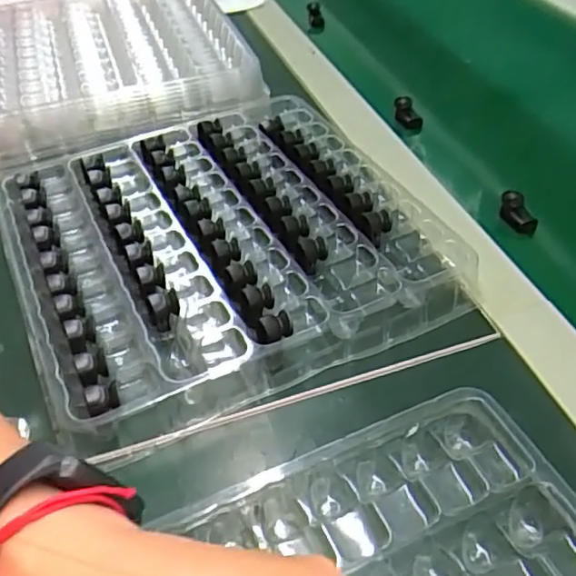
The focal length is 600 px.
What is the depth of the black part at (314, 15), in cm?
71.4
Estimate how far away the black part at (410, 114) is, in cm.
53.6
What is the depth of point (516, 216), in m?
0.427
